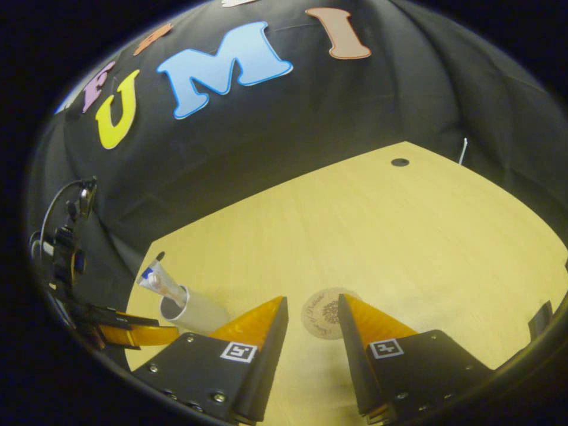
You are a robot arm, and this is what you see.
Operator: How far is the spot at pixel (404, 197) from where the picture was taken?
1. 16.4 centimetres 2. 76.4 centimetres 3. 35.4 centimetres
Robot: 3. 35.4 centimetres
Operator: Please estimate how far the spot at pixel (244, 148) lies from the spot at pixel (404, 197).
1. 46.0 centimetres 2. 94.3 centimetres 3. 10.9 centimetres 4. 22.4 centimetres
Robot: 1. 46.0 centimetres
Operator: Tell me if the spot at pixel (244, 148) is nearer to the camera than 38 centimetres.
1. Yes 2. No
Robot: 2. No
